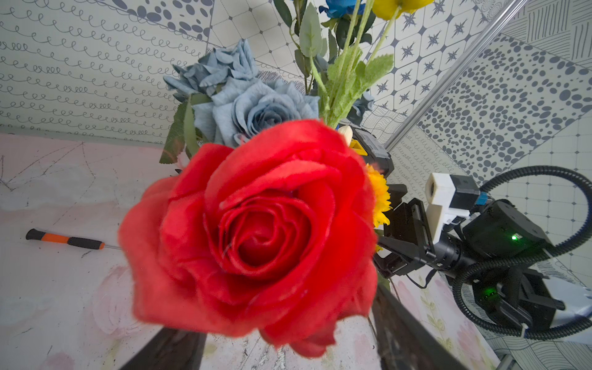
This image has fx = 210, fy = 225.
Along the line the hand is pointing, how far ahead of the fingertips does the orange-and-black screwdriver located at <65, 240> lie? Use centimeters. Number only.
19.3

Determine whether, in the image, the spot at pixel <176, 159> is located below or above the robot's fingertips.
above

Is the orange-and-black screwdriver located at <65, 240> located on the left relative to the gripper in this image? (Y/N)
Y

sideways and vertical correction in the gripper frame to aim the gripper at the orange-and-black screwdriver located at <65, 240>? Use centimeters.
36.2 to the left, 14.2 down

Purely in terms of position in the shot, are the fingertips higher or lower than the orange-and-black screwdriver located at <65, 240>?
lower

